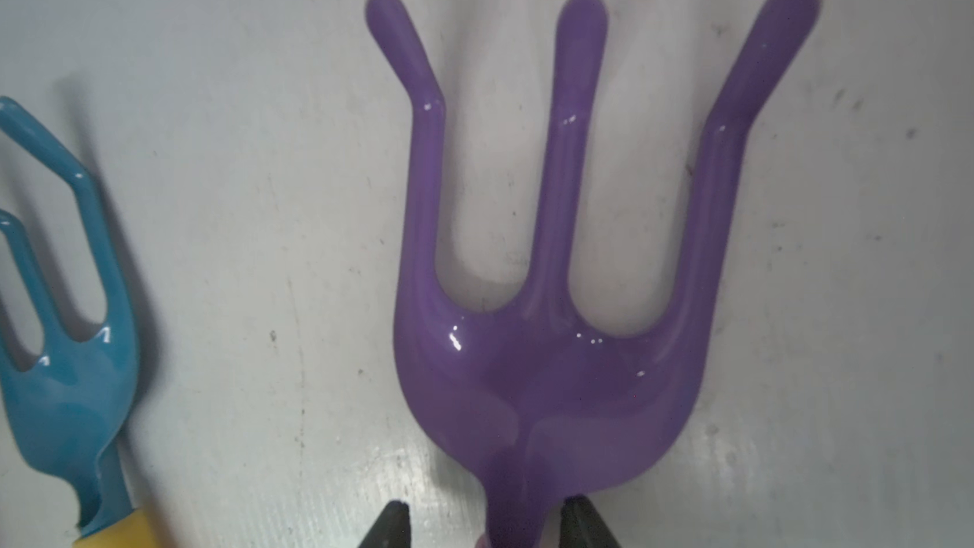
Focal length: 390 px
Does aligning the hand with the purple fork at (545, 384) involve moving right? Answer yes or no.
Yes
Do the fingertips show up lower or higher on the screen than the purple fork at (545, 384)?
Lower
